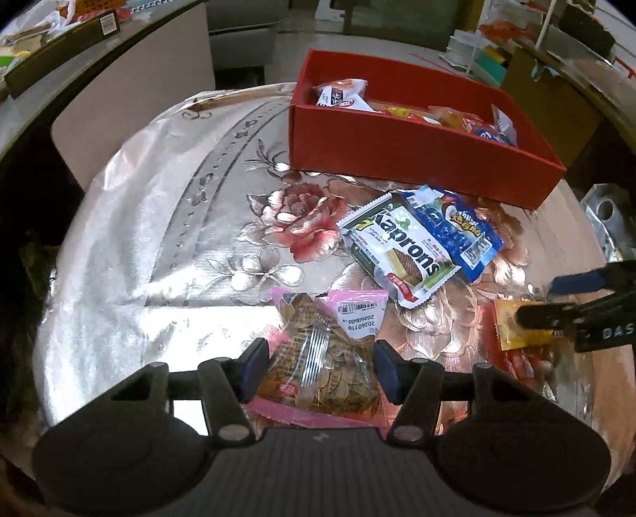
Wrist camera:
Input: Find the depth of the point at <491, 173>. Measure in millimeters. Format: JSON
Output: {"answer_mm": 241}
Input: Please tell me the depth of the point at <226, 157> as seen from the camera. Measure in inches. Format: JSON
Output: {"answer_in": 10.6}
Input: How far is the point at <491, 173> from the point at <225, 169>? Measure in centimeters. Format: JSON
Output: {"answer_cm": 25.8}
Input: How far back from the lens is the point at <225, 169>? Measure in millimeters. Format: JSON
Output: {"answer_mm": 260}
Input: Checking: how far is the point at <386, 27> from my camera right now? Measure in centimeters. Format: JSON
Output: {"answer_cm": 130.0}
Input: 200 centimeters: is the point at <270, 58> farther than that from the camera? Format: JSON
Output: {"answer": false}
